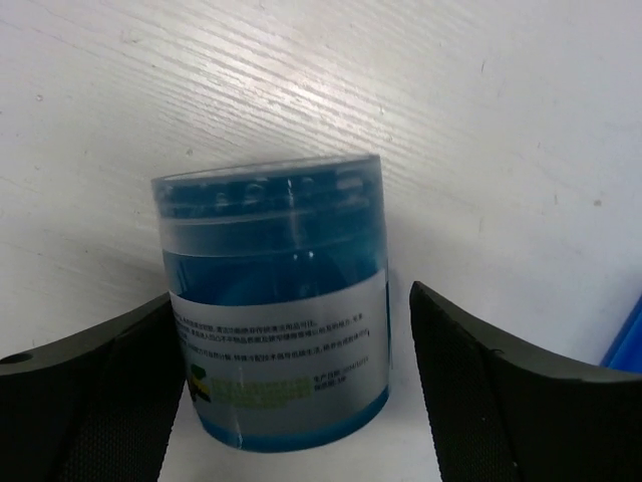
Tell me how far into the scene the surface at (151, 86) sits, measured from the camera. Report lengths in millimetres. Roughly is fine. Say it as you would aloud. one hundred thirty-one millimetres
Checking: how far is the surface at (6, 246) from my camera right now? Report lengths in millimetres. Roughly is fine. Say it as you would aloud. one hundred thirty-six millimetres
between the surface at (599, 78) and the surface at (109, 38) which is further from camera the surface at (599, 78)
please estimate depth for the surface at (442, 241)
Report lengths in millimetres. Roughly is fine. Say it as you would aloud. one hundred fifty-seven millimetres
Could you check if the surface at (142, 16) is closer to the camera than 200 millimetres? True or false? true
